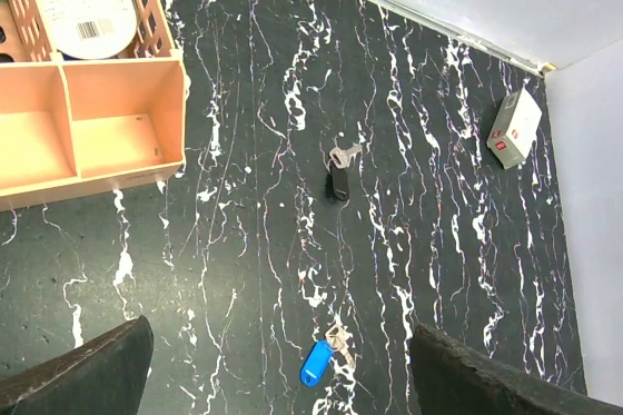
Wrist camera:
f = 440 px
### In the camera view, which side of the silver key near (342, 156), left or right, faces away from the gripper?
right

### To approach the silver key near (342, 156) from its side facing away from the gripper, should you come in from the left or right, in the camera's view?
right

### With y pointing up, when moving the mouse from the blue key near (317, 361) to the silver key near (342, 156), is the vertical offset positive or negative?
positive

